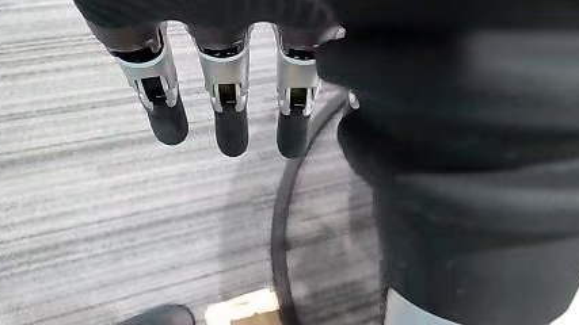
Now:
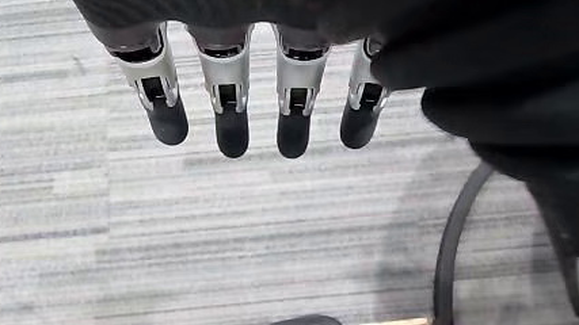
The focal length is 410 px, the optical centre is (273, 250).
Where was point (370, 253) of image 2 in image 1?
[211, 236]
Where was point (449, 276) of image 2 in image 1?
[281, 247]
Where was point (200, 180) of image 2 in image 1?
[14, 184]
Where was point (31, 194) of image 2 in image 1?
out of view
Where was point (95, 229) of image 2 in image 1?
out of view
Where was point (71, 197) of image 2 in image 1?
out of view
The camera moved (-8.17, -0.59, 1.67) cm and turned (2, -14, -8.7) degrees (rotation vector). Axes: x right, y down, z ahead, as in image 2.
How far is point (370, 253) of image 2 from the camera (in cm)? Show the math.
Same point in image 1: (211, 236)
Lens distortion: small
Without the rotation = (211, 236) rotated by (-2, 14, 8.7) degrees = (313, 249)
Parallax in x = 313 − 370 = -57 px
Pixels from centre = 313 − 273 = 40 px
Depth = (focal length × move right − pixels from centre × move ahead) ÷ parallax = (410 × (-8.17) − 40 × 1.67) ÷ (-57) = (-3349.7 − 66.8) ÷ (-57) = -3416.5 ÷ (-57) = 59.9 cm
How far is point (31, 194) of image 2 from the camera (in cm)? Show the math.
Same point in image 1: out of view, so can't triangulate
Estimated depth ≈ 62.7 cm
